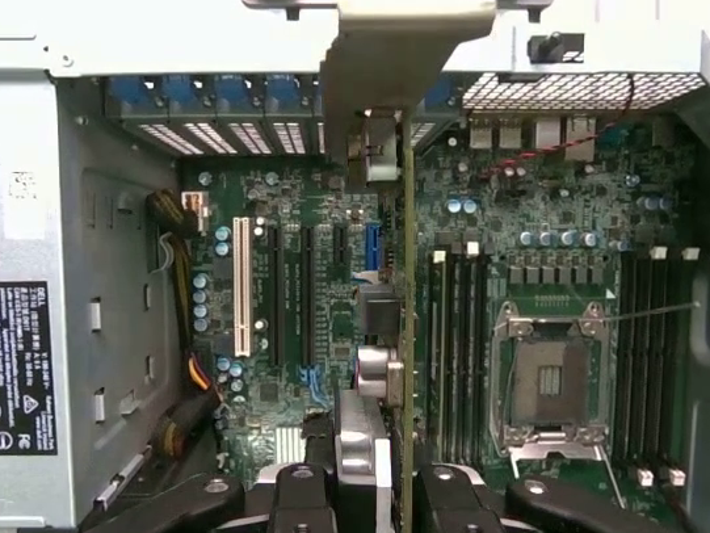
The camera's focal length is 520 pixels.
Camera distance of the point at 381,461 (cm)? approx. 11 centimetres
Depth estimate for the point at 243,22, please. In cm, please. approx. 17 centimetres
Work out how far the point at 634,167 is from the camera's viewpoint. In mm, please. approx. 338 millimetres
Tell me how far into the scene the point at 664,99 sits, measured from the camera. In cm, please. approx. 27 centimetres
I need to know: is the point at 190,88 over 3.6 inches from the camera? yes
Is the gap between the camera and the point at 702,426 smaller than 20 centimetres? no
